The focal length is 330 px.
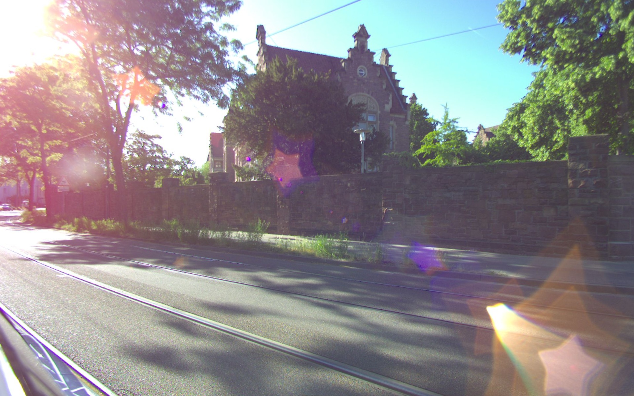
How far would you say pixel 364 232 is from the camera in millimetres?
11102

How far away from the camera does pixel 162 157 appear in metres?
45.9

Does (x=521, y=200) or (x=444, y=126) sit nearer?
(x=521, y=200)

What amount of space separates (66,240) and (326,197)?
11703mm

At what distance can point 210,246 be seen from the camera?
10959mm

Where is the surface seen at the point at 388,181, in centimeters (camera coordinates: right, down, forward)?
(243, -47, 1050)

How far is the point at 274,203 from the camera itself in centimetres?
1381

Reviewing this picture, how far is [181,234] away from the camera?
11.7 metres

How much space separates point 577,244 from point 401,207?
434cm

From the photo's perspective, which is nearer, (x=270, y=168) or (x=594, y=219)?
(x=594, y=219)

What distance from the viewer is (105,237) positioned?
15426mm

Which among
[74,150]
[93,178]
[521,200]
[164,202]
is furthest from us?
[93,178]

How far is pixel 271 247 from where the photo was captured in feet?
32.7

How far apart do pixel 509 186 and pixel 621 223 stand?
2274 mm

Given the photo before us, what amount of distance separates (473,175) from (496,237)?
172cm

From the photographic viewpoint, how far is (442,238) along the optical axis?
9.52 metres

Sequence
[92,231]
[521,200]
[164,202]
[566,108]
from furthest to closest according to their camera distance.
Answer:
[164,202] > [92,231] > [566,108] > [521,200]

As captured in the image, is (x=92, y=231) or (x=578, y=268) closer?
(x=578, y=268)

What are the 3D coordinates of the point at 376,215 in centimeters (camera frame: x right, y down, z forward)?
(213, 59, 1088)

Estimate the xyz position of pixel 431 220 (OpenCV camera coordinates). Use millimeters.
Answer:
(3530, 670, 9760)

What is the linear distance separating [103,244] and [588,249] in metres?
15.3

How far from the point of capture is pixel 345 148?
1798cm

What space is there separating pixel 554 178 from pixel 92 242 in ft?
53.0
